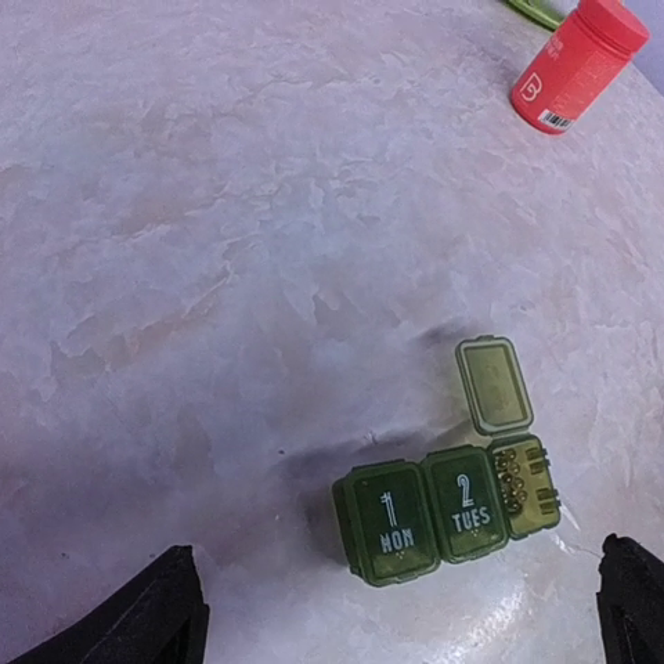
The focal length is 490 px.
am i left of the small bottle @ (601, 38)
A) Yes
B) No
A
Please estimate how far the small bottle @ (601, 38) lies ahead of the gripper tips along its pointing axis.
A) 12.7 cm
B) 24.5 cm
B
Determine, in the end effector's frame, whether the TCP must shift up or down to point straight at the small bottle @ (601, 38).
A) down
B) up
B
